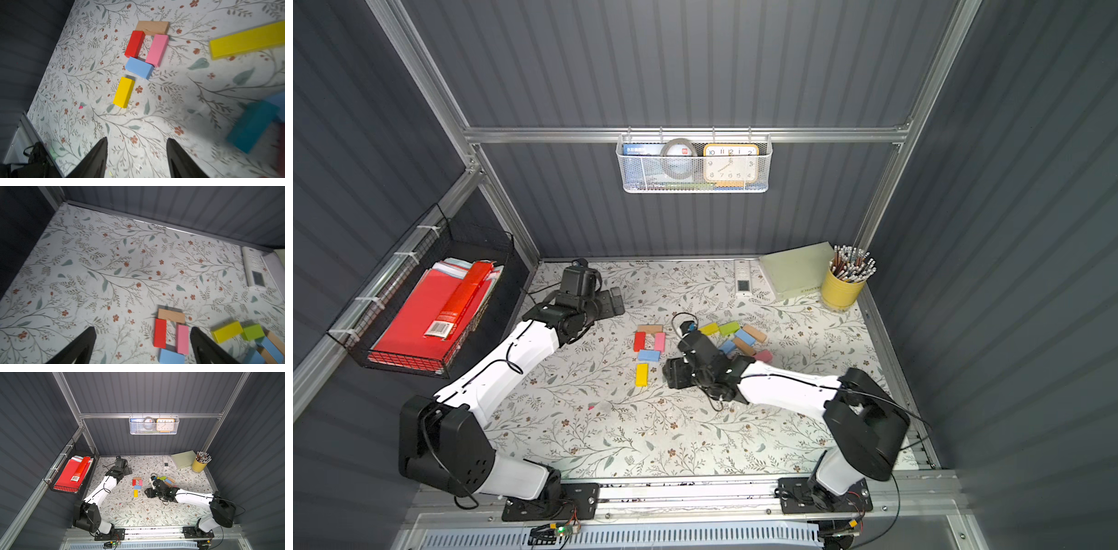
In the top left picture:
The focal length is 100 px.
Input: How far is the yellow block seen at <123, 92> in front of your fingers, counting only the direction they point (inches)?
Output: 5.0 inches
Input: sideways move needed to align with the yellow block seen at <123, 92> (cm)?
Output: left 3.3 centimeters
